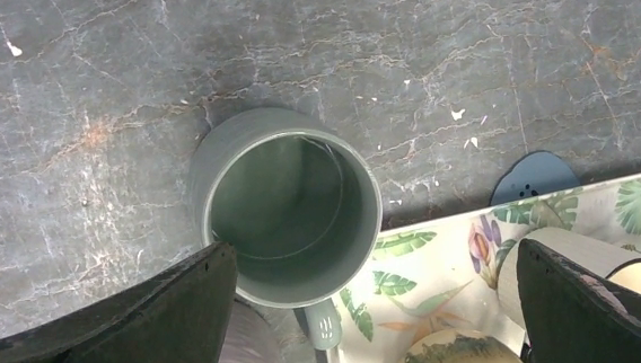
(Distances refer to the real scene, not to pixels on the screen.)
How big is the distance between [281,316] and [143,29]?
0.653 feet

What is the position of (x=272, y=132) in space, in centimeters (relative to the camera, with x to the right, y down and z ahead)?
(-2.1, -2.3, 23.1)

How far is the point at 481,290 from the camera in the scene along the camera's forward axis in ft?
1.219

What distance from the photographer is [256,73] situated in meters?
0.307

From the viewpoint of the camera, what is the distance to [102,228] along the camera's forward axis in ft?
0.991

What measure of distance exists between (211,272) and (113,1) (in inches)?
8.31

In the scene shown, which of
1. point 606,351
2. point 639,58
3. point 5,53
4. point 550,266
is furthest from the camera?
point 639,58

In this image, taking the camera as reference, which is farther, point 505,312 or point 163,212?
point 505,312

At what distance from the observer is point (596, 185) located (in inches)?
14.33

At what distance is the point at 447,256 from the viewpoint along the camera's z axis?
35.9 cm

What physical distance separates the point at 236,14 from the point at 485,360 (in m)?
0.263

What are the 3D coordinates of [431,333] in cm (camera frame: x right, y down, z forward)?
(8.6, 11.7, 36.7)

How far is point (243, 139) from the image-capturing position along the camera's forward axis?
0.786 feet

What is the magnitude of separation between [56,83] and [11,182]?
5.9cm

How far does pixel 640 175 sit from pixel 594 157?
0.131 feet

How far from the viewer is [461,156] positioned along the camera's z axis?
35.2cm

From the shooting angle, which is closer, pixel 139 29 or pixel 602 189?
pixel 139 29

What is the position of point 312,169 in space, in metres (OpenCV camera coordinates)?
(-0.005, -0.008, 0.327)

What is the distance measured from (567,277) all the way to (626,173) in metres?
0.361

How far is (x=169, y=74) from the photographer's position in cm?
29.5

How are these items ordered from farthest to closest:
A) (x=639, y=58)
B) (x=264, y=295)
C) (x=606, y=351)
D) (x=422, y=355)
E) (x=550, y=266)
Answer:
(x=639, y=58)
(x=422, y=355)
(x=264, y=295)
(x=550, y=266)
(x=606, y=351)

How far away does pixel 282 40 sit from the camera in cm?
30.6

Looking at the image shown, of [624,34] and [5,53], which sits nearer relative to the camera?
[5,53]
